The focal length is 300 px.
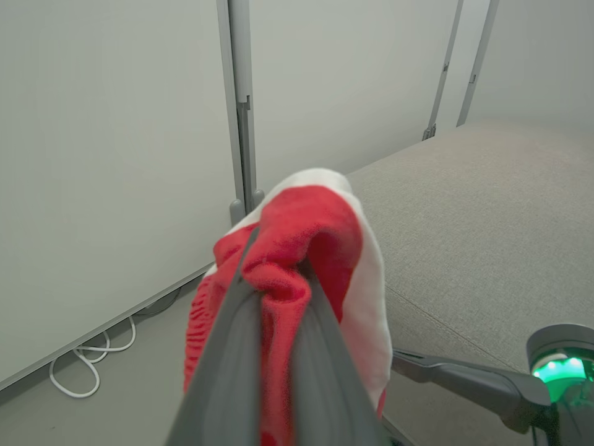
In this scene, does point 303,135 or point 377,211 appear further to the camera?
point 303,135

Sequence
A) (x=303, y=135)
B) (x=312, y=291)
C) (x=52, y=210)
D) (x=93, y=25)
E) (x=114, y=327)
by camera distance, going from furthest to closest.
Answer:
(x=303, y=135) → (x=114, y=327) → (x=52, y=210) → (x=93, y=25) → (x=312, y=291)

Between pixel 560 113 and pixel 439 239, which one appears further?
pixel 560 113

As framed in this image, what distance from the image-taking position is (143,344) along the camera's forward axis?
0.709 m

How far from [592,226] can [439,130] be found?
112.6cm

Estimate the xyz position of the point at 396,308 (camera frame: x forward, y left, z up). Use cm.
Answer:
(41.0, -13.2, -11.3)

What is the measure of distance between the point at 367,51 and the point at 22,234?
98.2cm

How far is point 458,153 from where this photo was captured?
0.735 m

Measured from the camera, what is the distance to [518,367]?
32.9cm

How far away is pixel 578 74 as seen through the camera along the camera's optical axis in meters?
0.996

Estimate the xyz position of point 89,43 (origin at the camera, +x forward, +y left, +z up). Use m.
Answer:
(0.441, 0.327, 0.284)

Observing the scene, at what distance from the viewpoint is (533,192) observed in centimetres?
57.4

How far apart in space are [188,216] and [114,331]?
34.7 centimetres

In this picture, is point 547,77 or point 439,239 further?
point 547,77

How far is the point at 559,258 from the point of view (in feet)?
1.412

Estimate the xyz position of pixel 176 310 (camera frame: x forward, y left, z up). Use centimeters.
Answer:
(79.6, 32.3, -23.5)

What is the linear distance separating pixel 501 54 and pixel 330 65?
0.797 metres

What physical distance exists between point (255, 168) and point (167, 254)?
0.316 metres

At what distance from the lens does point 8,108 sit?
0.403m

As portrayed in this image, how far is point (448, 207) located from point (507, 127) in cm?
63.3

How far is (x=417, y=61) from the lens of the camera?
3.747 ft

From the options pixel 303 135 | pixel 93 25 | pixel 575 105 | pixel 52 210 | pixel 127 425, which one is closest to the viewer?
pixel 93 25

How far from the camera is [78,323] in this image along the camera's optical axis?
2.033 feet
